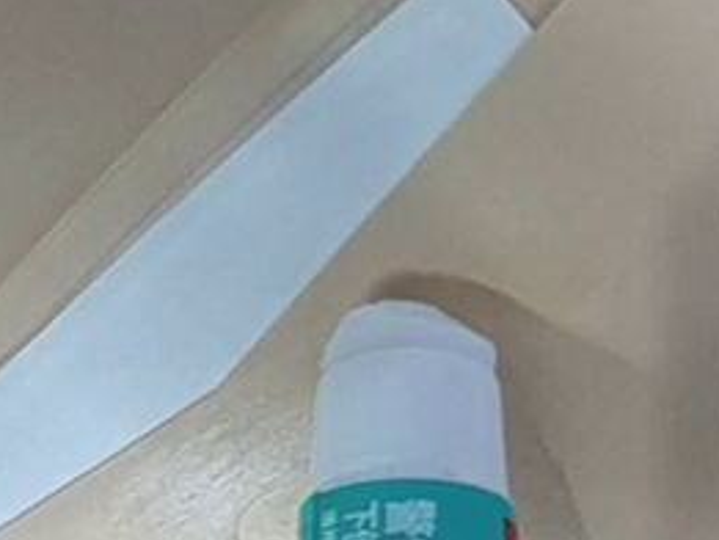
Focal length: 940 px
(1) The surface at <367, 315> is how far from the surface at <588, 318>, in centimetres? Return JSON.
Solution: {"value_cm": 2.7}
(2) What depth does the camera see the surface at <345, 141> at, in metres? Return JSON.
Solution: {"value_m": 0.108}
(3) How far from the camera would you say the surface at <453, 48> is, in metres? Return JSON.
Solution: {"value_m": 0.103}
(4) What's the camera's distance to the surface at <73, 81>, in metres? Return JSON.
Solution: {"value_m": 0.099}
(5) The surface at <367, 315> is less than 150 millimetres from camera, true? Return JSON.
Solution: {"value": true}
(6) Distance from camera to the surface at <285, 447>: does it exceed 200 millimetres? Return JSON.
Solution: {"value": false}
